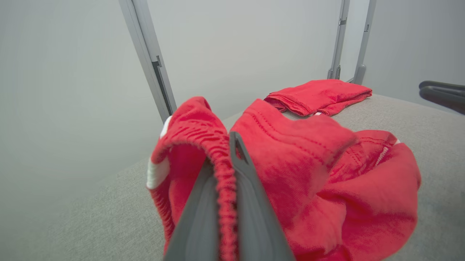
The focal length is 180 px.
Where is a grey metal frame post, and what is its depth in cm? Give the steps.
Location: (138, 17)
Endpoints: (140, 61), (161, 54)
Size in the image = √((161 − 140)² + (61 − 54)²) = 22 px
Physical size ≈ 6.4 cm
Depth = focal length × physical size ÷ size in the image = 180 × 6.4 ÷ 22 = 52.4 cm
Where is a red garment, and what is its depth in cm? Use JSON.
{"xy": [323, 96], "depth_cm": 41.4}
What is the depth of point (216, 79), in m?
0.69
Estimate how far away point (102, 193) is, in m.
0.28
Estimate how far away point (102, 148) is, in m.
0.55
